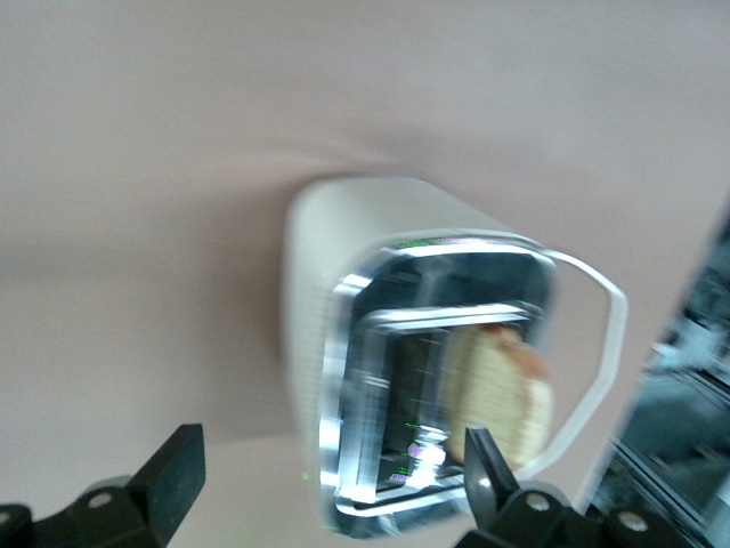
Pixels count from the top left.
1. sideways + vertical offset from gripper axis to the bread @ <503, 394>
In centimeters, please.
Right: 9.7 cm and down: 2.8 cm.
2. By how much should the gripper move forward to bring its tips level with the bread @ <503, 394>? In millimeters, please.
Around 109 mm.
